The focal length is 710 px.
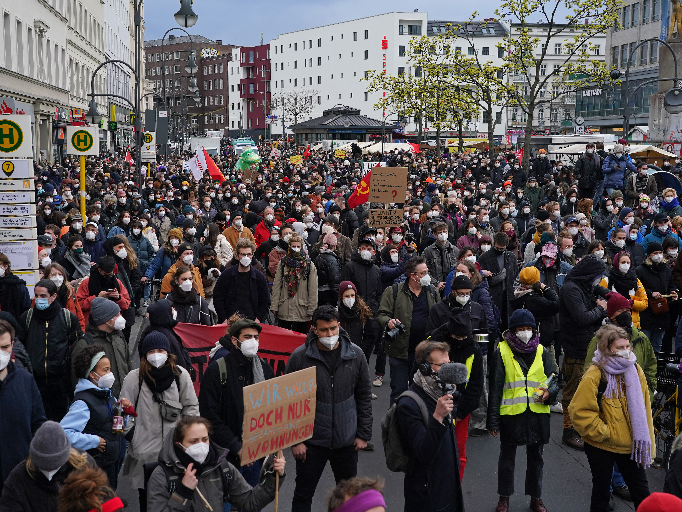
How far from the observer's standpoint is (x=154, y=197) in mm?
18009

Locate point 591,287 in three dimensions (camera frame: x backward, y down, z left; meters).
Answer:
(-7.59, 0.33, -2.64)

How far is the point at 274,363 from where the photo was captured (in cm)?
713

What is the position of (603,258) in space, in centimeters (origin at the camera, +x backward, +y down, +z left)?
(-937, 3, -341)

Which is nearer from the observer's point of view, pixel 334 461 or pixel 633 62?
pixel 334 461

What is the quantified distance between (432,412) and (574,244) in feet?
24.2

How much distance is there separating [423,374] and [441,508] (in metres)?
0.88

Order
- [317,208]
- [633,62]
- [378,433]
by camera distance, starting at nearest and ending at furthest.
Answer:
[378,433]
[317,208]
[633,62]

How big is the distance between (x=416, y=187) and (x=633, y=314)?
12.9 m

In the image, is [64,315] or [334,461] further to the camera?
[64,315]

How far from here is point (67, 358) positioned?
6319mm

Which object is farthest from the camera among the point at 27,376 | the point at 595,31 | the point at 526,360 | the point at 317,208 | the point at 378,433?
the point at 595,31

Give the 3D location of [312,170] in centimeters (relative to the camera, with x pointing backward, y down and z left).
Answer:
(-3134, -375, 126)

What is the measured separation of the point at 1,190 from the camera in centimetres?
891

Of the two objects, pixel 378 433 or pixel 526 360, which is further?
pixel 378 433

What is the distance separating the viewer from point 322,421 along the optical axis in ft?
17.0

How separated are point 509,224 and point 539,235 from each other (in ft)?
2.70

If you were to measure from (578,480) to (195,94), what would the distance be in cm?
3099

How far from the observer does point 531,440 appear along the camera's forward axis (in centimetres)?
581

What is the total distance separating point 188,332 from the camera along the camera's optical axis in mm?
7420

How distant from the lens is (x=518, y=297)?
797 centimetres

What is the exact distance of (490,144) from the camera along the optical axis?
118 ft

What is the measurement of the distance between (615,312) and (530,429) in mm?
1393
